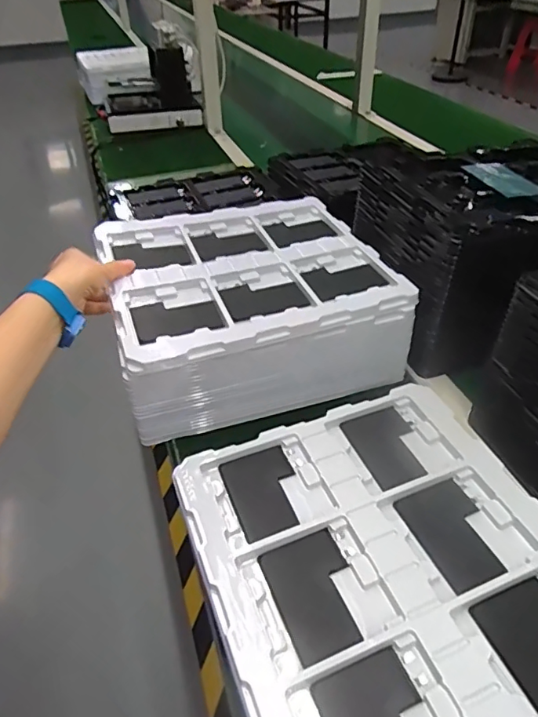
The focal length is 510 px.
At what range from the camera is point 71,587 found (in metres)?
1.191

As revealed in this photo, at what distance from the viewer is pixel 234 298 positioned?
56.9cm

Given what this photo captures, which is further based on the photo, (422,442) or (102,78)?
(102,78)

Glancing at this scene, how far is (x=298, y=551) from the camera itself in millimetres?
413

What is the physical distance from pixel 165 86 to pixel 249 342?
1.109 m

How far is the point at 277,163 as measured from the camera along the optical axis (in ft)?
2.986

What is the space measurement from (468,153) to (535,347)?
355 mm

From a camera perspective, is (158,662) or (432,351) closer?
(432,351)

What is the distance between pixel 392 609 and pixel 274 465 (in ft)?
0.525

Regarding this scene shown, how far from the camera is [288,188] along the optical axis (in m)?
0.837

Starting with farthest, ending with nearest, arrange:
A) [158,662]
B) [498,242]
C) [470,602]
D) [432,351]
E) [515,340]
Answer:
1. [158,662]
2. [432,351]
3. [498,242]
4. [515,340]
5. [470,602]

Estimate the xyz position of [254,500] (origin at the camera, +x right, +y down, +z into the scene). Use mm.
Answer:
(-13, 126, 448)

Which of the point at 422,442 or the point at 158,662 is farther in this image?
the point at 158,662

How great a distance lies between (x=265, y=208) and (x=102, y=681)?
1055mm

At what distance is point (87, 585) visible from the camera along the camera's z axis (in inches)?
47.00

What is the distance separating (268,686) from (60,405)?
42.60 inches

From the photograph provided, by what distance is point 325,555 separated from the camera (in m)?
0.410

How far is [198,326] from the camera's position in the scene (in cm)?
52.0

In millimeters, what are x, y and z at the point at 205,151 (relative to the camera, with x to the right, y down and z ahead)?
(-182, -588, 1440)

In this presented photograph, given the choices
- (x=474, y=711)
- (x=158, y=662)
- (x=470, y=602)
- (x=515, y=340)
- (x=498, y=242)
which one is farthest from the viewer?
(x=158, y=662)

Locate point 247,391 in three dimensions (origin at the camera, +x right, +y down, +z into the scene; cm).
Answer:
(-2.4, 3.6, 55.5)

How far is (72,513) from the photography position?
4.051 ft

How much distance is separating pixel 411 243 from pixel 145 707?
1.086 meters
